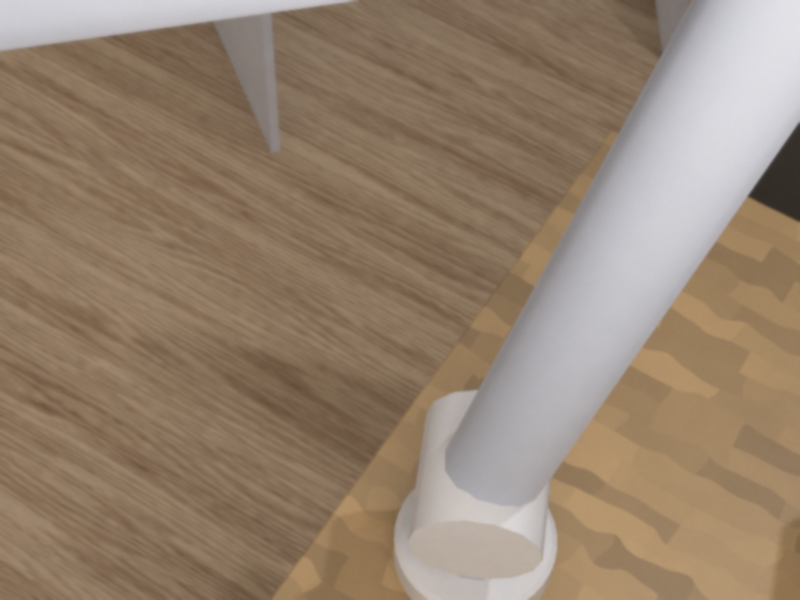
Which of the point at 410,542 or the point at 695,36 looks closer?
the point at 695,36

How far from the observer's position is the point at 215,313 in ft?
7.968

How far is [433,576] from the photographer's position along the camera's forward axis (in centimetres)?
118.3

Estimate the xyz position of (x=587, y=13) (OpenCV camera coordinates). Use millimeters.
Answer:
(316, -482, 2764)

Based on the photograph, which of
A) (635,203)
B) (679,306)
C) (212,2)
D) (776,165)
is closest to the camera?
(212,2)

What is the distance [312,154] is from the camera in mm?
2592

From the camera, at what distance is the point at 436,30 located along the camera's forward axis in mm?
2737

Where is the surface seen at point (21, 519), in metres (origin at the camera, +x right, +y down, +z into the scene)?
(-0.517, 0.300, 2.244)

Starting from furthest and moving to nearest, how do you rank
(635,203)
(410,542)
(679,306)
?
1. (679,306)
2. (410,542)
3. (635,203)

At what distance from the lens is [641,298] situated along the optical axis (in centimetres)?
85.1

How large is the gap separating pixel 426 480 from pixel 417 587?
11.4cm

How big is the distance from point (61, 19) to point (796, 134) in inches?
42.70

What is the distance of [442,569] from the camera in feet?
3.735

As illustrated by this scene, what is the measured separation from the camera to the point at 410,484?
126.1 cm

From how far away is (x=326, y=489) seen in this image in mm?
2277

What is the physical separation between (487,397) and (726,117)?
1.071ft

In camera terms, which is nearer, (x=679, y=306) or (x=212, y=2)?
(x=212, y=2)

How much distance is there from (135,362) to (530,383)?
4.929 ft

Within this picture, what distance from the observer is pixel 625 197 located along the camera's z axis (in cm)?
79.8

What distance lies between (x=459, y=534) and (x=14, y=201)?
5.271 feet

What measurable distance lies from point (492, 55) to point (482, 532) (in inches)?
67.95

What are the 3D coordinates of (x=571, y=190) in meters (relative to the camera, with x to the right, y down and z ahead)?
(0.148, -0.094, 1.416)
